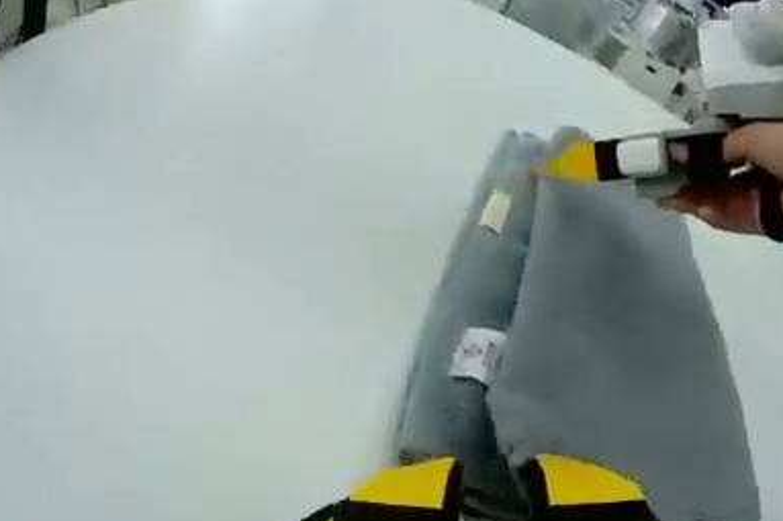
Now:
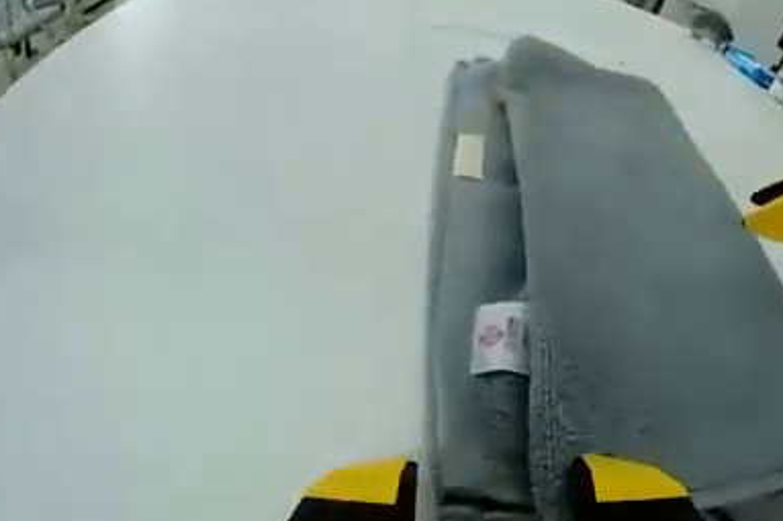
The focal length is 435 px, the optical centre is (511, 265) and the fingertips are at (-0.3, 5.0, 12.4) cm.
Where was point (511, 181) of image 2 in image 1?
[523, 241]
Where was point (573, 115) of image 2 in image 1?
[592, 204]
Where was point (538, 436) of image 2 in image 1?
[489, 437]
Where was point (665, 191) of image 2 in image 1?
[653, 285]
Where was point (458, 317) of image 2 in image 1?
[449, 332]
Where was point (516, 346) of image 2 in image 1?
[490, 365]
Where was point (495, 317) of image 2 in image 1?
[479, 339]
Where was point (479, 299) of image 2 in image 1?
[471, 322]
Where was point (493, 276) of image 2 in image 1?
[487, 309]
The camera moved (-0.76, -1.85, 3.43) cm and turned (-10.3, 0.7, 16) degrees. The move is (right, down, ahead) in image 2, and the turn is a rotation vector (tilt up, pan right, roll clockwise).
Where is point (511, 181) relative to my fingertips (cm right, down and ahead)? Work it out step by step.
Same point in image 1: (523, 241)
Lens distortion: too large to triangulate
Depth ≈ 23.1 cm
Right of the camera = (x - centre x) × depth / focal length = (511 - 511) × 23.1 / 435 = 0.0 cm
Down from the camera = (y - centre y) × depth / focal length = (181 - 265) × 23.1 / 435 = -4.5 cm
From the fingertips = (right, down, depth) - fingertips = (0.0, -4.5, 23.1) - (-0.3, 5.0, 12.4) = (0.3, -9.5, 10.7) cm
Between the fingers? no
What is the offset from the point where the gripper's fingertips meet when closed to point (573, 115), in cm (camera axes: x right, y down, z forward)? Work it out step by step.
Same point in image 1: (592, 204)
Lens distortion: too large to triangulate
Depth ≈ 29.5 cm
Right of the camera ≈ 4.4 cm
Down from the camera ≈ -10.7 cm
From the fingertips = (right, down, depth) - fingertips = (4.4, -10.7, 29.5) - (-0.3, 5.0, 12.4) = (4.7, -15.7, 17.1) cm
Between the fingers? no
